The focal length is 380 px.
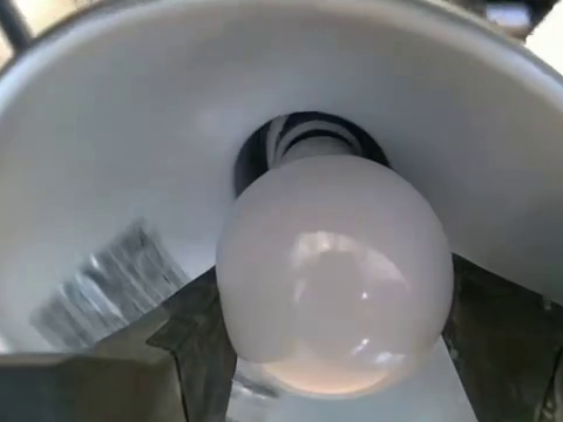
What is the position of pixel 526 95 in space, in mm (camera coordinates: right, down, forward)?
(44, -21, 66)

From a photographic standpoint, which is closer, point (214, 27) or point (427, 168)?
point (214, 27)

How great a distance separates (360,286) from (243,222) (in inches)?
1.08

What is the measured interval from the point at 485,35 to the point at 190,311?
0.231ft

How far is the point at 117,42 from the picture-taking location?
0.08 m

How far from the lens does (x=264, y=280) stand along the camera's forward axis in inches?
3.02

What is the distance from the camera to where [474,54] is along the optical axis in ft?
0.20

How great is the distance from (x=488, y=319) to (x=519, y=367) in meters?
0.01

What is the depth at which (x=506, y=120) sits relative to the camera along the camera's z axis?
2.88 inches

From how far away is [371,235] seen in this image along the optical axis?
0.242ft

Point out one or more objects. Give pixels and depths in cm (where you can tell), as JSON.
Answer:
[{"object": "grey label", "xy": [106, 287]}, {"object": "lightbulb", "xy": [333, 276], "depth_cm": 7.4}, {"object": "dark socket", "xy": [305, 135]}, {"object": "lamp shade", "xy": [77, 199]}]

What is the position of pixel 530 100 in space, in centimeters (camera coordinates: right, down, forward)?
(4.5, -2.0, 6.7)

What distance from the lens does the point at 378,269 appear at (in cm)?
7.3

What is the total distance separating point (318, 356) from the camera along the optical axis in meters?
0.08

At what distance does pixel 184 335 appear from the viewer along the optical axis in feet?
0.21

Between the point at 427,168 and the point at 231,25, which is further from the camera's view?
the point at 427,168
